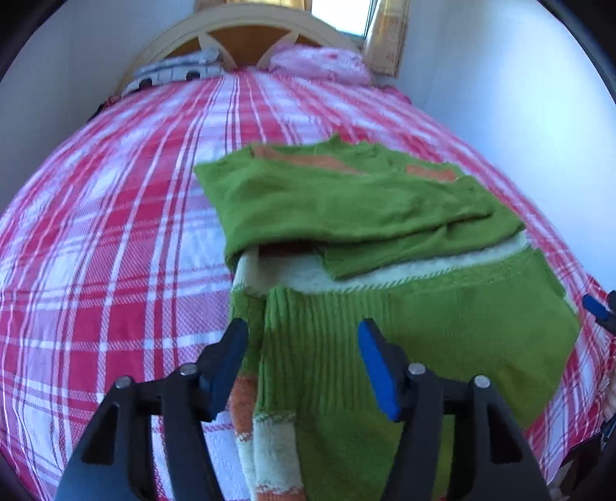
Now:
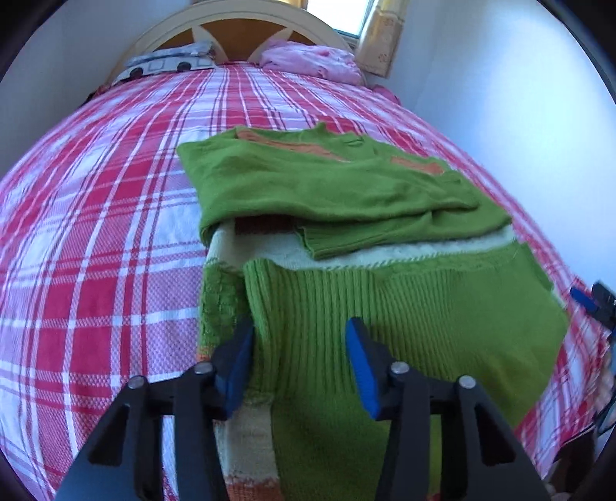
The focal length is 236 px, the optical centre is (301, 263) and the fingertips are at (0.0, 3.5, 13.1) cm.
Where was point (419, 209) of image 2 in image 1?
[433, 224]
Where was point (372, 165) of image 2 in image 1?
[387, 178]
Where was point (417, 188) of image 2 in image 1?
[431, 201]
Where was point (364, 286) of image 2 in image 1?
[381, 307]
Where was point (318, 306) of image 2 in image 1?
[337, 327]
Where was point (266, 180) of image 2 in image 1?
[285, 203]
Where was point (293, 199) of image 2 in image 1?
[312, 221]
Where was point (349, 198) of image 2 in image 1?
[366, 216]
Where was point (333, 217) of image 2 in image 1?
[351, 238]
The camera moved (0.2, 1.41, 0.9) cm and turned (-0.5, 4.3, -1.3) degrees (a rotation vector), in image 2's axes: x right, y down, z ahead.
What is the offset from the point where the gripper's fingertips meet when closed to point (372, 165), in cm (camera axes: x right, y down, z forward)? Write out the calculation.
Same point in image 1: (387, 178)
Lens distortion: too large to triangulate
Depth ~ 25.3 cm
Right of the camera ~ 8.5 cm
Down from the camera ~ -11.6 cm
From the fingertips = (right, down, depth) - fingertips = (8.5, -11.6, 25.3) - (0.0, 3.5, 13.1) = (8.5, -15.1, 12.2) cm
Would the fingertips close on that exact spot? no
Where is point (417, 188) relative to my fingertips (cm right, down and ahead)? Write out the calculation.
Same point in image 1: (431, 201)
Lens distortion: too large to triangulate
Depth ~ 22.7 cm
Right of the camera ~ 12.7 cm
Down from the camera ~ -8.3 cm
From the fingertips = (right, down, depth) - fingertips = (12.7, -8.3, 22.7) - (0.0, 3.5, 13.1) = (12.7, -11.8, 9.6) cm
Would the fingertips close on that exact spot? no
